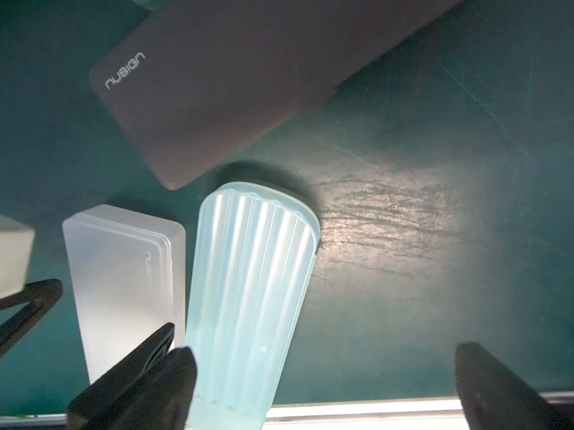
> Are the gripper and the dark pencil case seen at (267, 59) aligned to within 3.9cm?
No.
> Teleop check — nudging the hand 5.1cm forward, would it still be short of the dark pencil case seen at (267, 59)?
Yes.
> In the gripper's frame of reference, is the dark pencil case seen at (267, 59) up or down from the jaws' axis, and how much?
8.9cm up.
